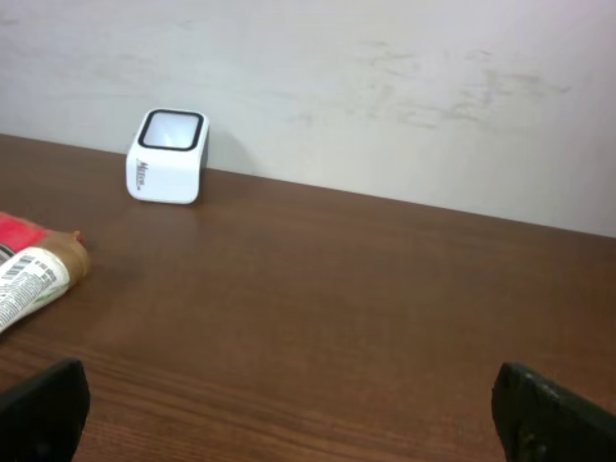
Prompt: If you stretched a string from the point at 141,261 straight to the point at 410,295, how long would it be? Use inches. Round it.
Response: roughly 11in

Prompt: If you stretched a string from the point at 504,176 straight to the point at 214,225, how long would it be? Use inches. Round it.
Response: roughly 16in

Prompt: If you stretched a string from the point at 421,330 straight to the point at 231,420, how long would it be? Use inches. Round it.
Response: roughly 8in

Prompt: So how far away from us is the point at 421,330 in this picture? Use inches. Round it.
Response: roughly 15in

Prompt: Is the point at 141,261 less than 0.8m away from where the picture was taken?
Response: yes

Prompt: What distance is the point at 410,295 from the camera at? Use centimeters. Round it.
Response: roughly 43cm

